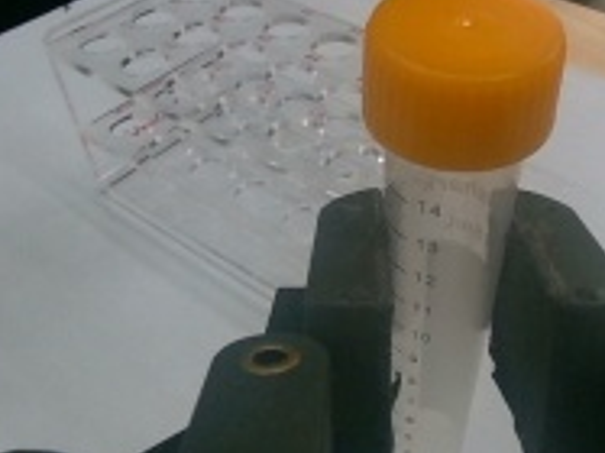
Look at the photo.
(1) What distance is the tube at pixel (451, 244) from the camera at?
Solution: Approx. 8.2 cm
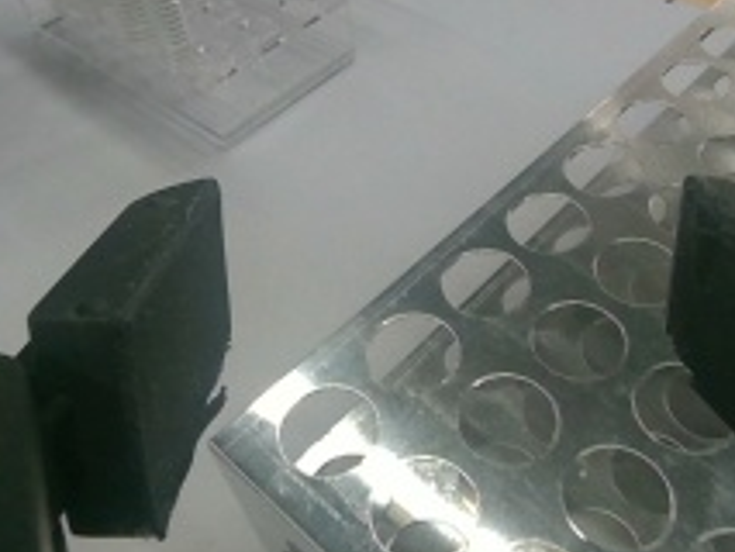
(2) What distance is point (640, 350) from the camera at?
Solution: Approx. 14.8 cm
